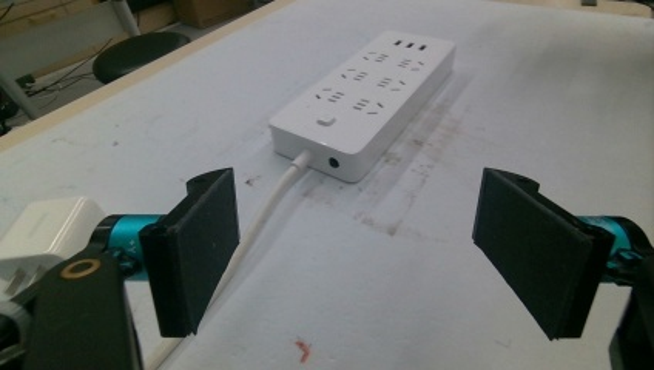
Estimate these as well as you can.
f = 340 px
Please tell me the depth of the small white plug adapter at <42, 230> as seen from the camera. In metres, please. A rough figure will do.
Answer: 0.21 metres
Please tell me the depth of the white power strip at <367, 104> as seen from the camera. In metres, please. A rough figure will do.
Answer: 0.28 metres
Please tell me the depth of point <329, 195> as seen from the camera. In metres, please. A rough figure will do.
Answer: 0.25 metres
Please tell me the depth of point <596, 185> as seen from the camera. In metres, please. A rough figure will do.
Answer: 0.24 metres
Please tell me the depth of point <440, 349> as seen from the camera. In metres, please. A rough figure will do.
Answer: 0.17 metres
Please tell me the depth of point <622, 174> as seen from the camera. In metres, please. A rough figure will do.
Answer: 0.24 metres
